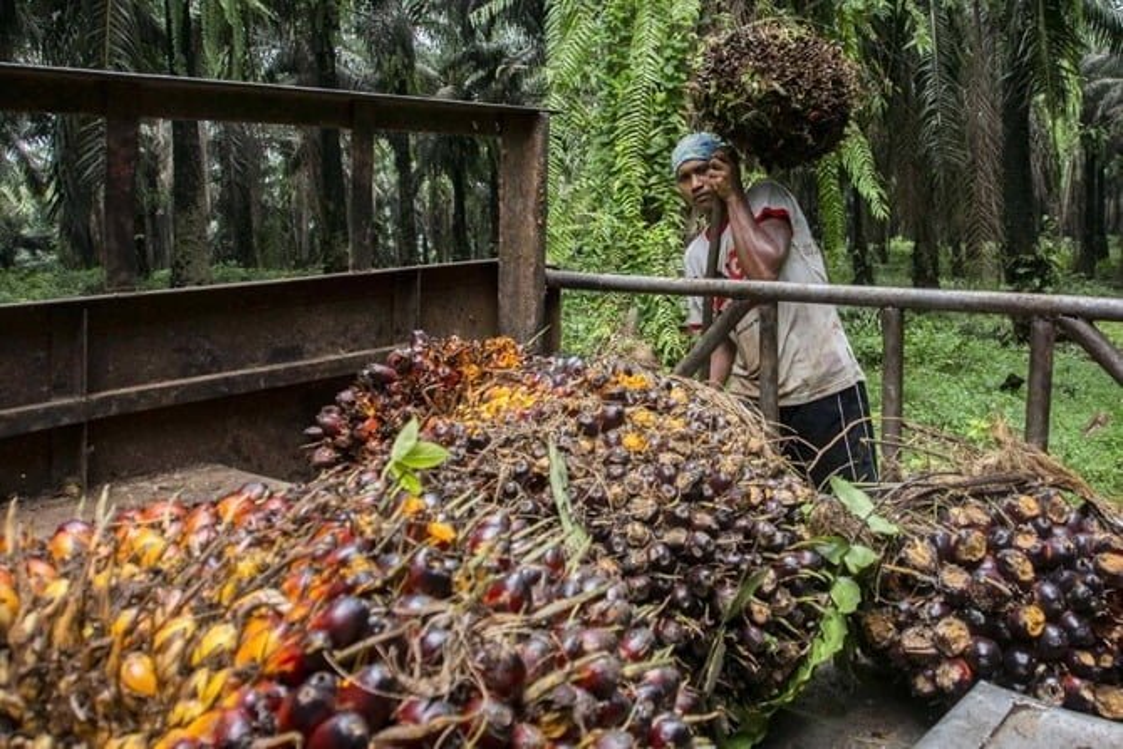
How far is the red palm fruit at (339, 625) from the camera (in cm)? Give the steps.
Edges: (325, 636), (368, 602)
True size ≈ 5.3 cm
Size in the image = sqrt((368 - 325)^2 + (636 - 602)^2) = 55 px
Focal length ≈ 1070 px
Distance = focal length * true size / size in the image = 1070 * 5.3 / 55 = 103.1 cm
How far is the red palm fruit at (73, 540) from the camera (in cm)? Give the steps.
Edges: (49, 552), (91, 525)
True size ≈ 5.8 cm
Size in the image = sqrt((91 - 49)^2 + (552 - 525)^2) = 50 px
Distance = focal length * true size / size in the image = 1070 * 5.8 / 50 = 124.1 cm
